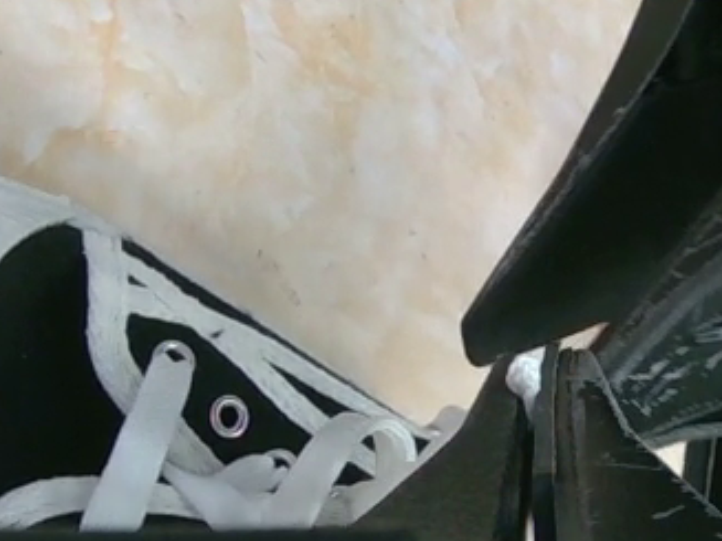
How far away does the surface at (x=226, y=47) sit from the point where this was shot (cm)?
29.1 cm
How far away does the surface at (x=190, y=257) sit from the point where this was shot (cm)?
26.2 cm
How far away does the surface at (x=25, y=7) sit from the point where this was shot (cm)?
25.5 cm
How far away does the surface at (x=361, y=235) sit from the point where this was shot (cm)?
30.1 cm
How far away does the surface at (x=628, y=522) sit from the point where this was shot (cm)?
8.0 cm
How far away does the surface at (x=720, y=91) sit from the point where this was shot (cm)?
18.4 cm
